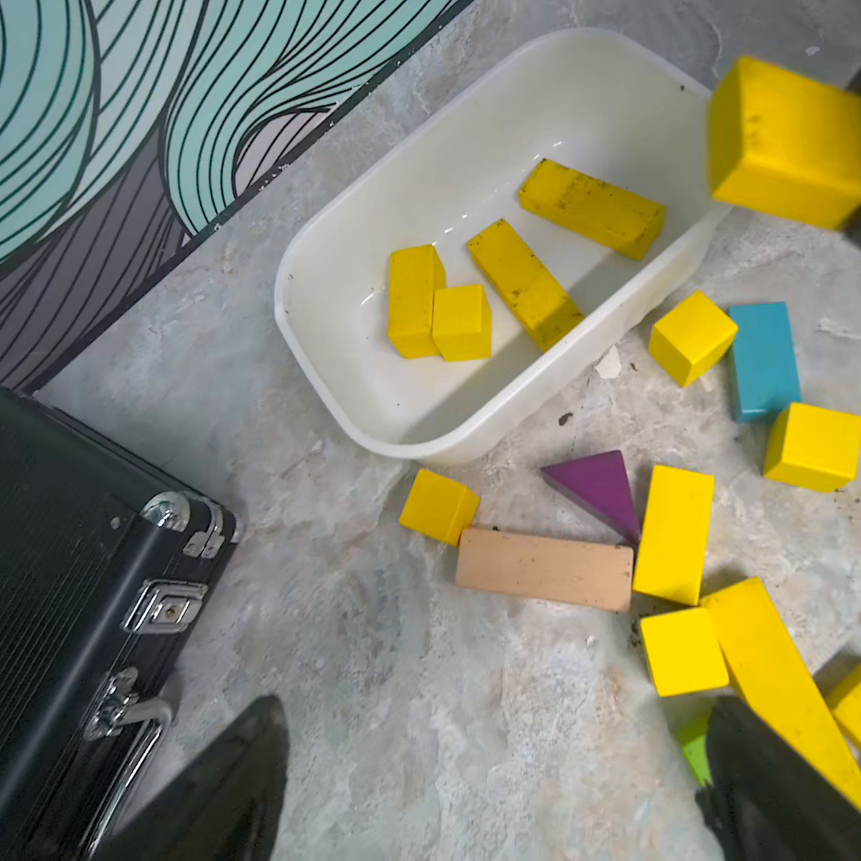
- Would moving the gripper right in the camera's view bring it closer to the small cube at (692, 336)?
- yes
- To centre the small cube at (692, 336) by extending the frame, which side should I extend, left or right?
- right
